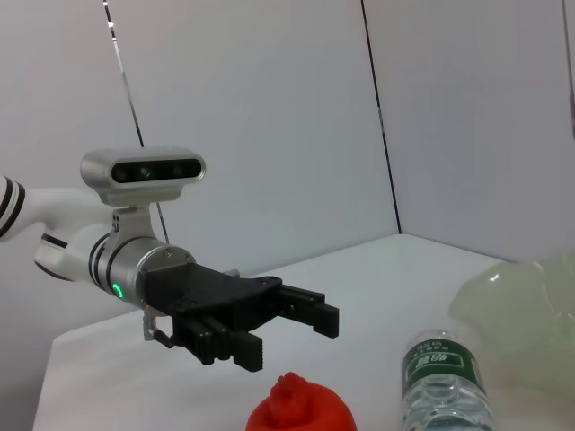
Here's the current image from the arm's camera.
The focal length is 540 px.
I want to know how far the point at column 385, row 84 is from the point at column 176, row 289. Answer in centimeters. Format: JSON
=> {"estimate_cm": 64.2}
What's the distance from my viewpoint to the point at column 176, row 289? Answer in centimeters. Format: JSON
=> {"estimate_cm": 37.5}
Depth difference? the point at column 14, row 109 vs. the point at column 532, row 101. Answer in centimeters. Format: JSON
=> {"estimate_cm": 12.5}
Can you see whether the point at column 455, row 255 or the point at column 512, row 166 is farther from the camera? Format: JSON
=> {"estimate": "point at column 455, row 255"}
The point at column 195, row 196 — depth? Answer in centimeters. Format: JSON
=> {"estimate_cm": 85.8}
